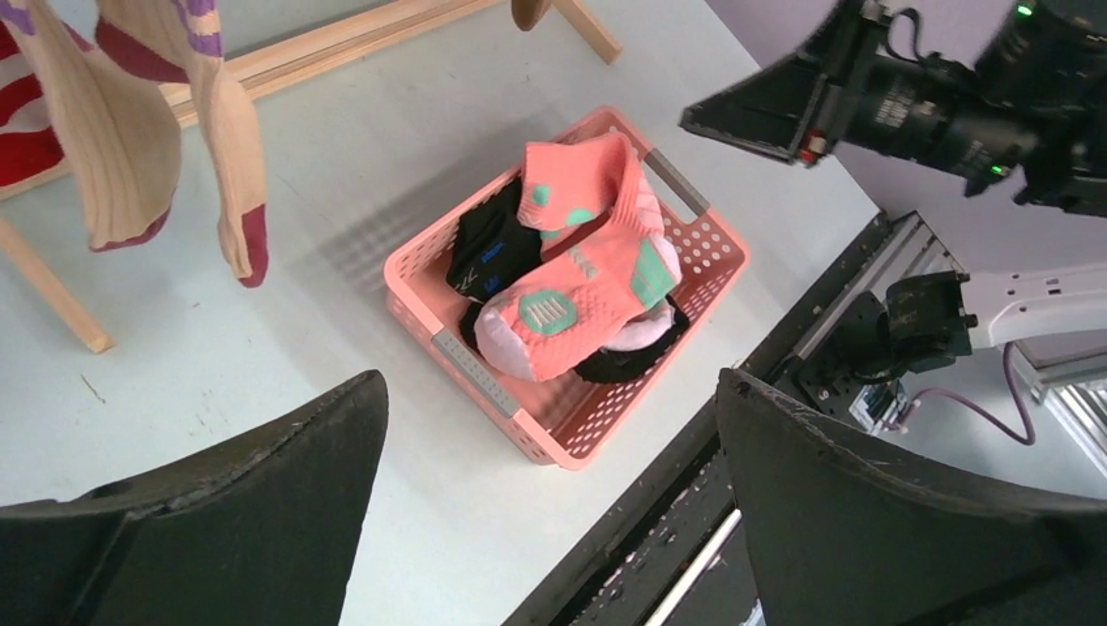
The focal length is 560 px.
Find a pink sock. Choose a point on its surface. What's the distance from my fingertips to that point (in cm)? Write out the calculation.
Where the fingertips would meet: pixel (550, 382), depth ~ 14.9 cm
Pink sock: pixel (559, 313), depth ~ 46.3 cm
Forward = object depth - fingertip depth = 46.3 - 14.9 = 31.4 cm
Right of the fingertips ~ 0.4 cm
Down from the fingertips ~ -1.9 cm
Distance = sqrt(forward**2 + right**2 + down**2) = sqrt(31.4**2 + 0.4**2 + (-1.9)**2) = 31.5 cm
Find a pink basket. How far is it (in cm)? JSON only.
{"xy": [559, 416], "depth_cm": 49.7}
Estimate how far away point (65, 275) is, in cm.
39.4
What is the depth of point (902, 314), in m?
0.563
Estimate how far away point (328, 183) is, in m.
0.494
